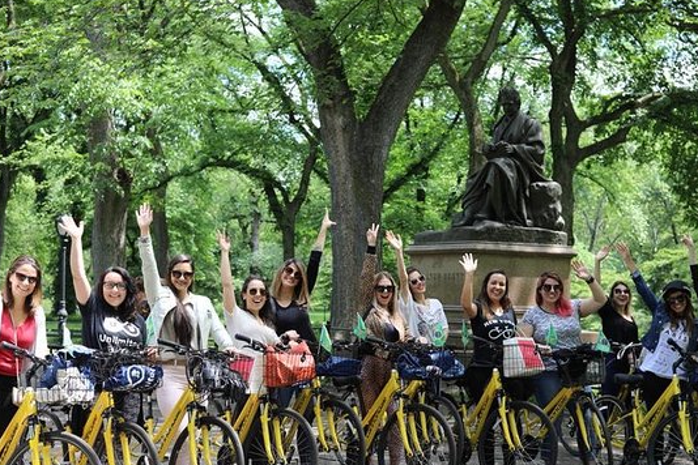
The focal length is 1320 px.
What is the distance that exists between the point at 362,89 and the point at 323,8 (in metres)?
6.70

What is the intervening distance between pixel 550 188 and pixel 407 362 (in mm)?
7211

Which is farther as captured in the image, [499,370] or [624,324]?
[624,324]

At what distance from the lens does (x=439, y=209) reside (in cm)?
3665

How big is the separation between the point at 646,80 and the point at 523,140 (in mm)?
12127

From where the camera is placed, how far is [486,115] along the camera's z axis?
34538mm

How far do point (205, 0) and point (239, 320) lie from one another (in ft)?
27.5

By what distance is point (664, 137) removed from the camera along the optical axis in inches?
1148

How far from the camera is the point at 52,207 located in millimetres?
35028

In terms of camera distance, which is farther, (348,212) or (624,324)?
(348,212)

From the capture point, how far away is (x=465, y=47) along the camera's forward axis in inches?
1044

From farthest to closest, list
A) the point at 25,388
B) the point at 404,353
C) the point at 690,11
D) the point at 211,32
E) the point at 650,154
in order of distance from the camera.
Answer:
the point at 650,154, the point at 690,11, the point at 211,32, the point at 404,353, the point at 25,388

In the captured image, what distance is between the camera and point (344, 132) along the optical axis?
17.2 m

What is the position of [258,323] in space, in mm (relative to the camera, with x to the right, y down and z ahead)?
(-632, 632, 9181)

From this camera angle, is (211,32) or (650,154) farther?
(650,154)

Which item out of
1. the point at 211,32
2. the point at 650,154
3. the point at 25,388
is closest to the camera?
the point at 25,388

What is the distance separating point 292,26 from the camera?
17.0 meters

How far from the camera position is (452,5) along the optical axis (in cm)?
1702

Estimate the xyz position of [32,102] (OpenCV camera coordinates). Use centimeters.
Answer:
(-449, -184, 1882)

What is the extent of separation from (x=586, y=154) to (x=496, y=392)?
17.7m

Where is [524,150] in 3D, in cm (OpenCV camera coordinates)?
(217, -101, 1622)

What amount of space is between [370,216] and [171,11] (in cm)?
361

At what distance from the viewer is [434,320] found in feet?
34.2
